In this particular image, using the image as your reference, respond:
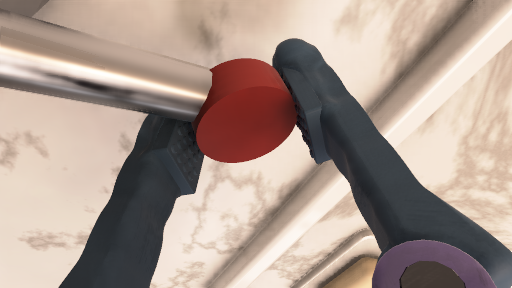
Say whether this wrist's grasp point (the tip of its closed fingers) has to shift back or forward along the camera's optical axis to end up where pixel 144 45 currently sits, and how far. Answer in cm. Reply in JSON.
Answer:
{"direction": "forward", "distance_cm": 2.4}

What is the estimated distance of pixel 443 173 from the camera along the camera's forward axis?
0.771 ft

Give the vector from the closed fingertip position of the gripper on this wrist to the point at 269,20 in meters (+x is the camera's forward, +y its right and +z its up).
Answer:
(0.021, 0.012, 0.035)

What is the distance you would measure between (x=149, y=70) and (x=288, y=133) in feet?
0.167

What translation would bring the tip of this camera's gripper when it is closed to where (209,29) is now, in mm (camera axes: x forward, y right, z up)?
(22, -15, 31)

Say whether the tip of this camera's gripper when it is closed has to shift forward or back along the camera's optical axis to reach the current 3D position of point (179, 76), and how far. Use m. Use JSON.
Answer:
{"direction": "back", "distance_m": 0.037}

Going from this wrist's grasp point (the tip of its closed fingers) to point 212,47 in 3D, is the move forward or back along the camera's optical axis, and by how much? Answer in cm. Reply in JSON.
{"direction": "forward", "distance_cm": 2.7}

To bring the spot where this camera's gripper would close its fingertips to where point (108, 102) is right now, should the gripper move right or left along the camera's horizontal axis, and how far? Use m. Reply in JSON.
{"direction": "left", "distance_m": 0.033}

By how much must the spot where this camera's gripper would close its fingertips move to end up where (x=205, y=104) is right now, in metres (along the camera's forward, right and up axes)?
(-0.033, -0.009, -0.009)

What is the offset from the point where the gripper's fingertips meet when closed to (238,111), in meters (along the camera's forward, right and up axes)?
(-0.030, 0.000, -0.011)

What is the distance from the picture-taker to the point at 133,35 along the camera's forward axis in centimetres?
15.5

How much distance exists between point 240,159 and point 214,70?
1.31 inches

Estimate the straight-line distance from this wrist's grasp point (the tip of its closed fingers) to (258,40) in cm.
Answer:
3.9

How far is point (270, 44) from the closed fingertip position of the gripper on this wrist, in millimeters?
41

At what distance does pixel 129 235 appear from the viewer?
0.280 ft

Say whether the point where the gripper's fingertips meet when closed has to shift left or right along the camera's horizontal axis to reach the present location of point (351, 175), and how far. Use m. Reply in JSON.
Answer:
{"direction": "right", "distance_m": 0.029}

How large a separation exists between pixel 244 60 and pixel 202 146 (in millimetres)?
30

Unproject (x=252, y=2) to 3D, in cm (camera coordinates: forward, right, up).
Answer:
(14.9, -0.2, 6.1)

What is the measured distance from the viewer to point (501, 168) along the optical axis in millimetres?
236

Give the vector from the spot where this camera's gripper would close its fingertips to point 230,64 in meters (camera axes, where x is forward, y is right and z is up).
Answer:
(-0.029, -0.002, 0.004)
